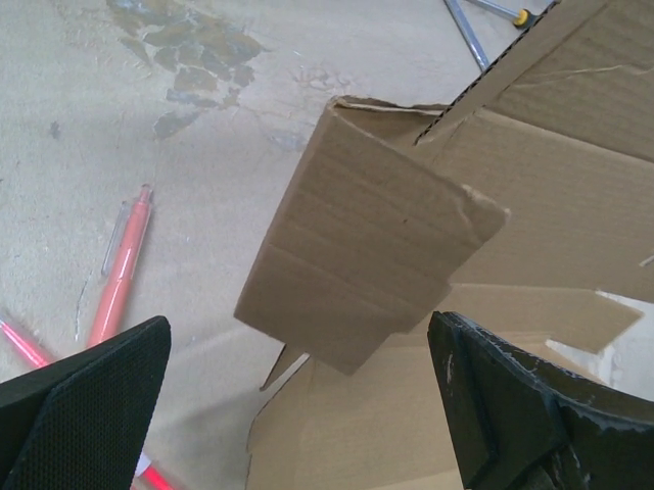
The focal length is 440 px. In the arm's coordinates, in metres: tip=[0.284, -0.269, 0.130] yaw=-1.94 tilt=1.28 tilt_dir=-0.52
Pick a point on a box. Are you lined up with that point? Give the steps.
Box: at (544, 193)
Going straight down, the gripper lands at: (306, 320)
Gap right in the picture ≈ 0.075 m
Gap up in the picture ≈ 0.047 m
Picture right, in the arm's axes = (cos(yaw), sin(yaw)) = (cos(-1.94), sin(-1.94)) = (-0.361, -0.933)
Picture up, in the arm's axes = (-sin(yaw), cos(yaw)) = (0.933, -0.361)
Move = gap right · picture right + gap up · picture up = 0.075 · (-0.361, -0.933) + 0.047 · (0.933, -0.361) = (0.017, -0.087) m
Target = tip + move = (0.284, -0.269) + (0.017, -0.087) = (0.301, -0.356) m
Length of the move = √(0.017² + (-0.087)²) = 0.089 m
Lined up (within 0.02 m)? 0.089 ≥ 0.02, so no
